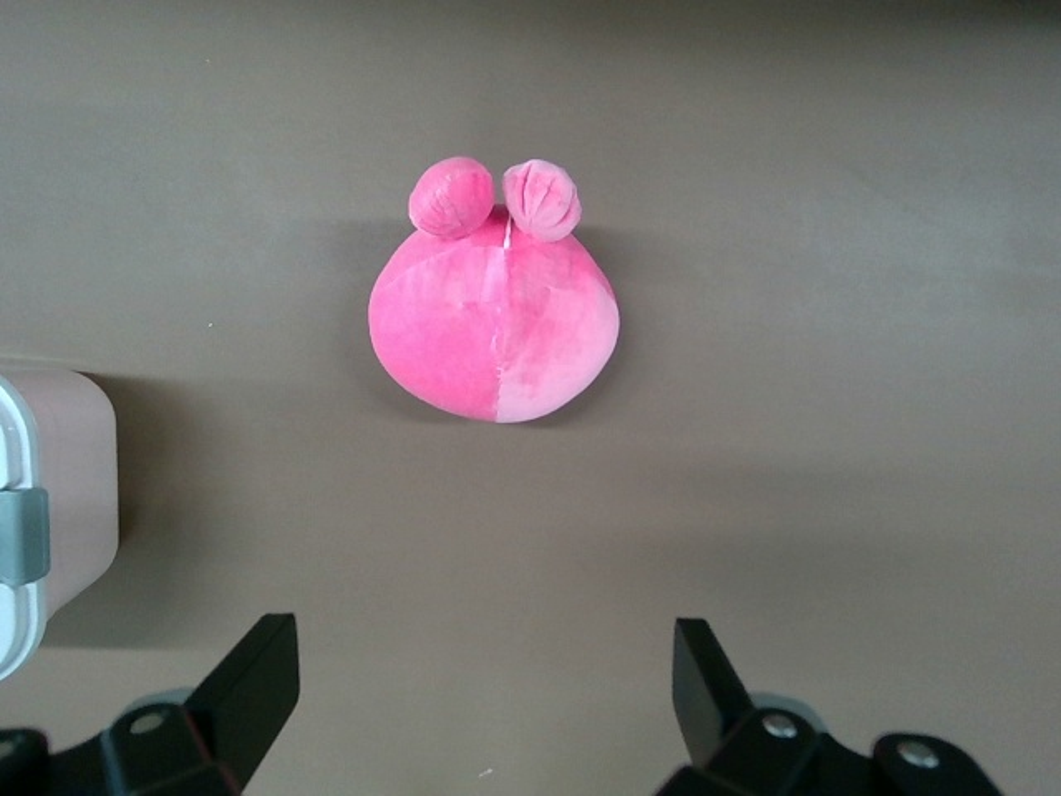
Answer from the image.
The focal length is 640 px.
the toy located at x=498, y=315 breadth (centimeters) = 17.7
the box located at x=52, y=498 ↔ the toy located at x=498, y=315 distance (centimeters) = 34.8
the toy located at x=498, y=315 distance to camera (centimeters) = 43.0
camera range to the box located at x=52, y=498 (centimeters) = 45.7
